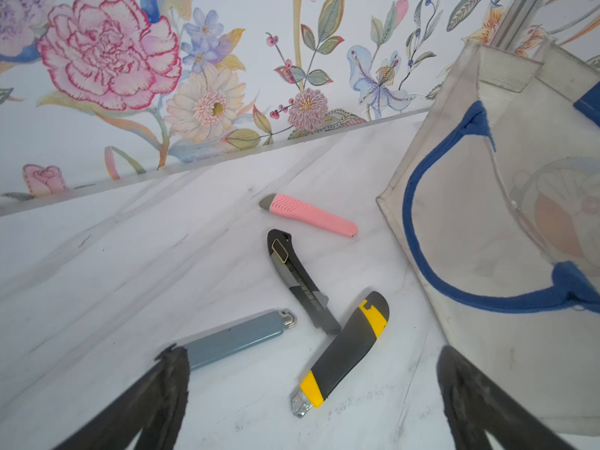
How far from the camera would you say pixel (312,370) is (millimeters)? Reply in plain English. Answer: Pixel (312,370) lies at roughly 282 millimeters from the camera.
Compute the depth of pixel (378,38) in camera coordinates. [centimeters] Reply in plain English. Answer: Pixel (378,38) is at a depth of 46.2 centimeters.
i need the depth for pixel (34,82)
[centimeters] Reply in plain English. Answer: The z-distance from the camera to pixel (34,82) is 32.7 centimeters.
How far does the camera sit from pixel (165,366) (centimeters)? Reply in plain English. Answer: Pixel (165,366) is at a depth of 8.7 centimeters.
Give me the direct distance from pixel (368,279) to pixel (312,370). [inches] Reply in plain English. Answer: distance from pixel (368,279) to pixel (312,370) is roughly 5.3 inches
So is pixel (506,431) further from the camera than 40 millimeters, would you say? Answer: yes
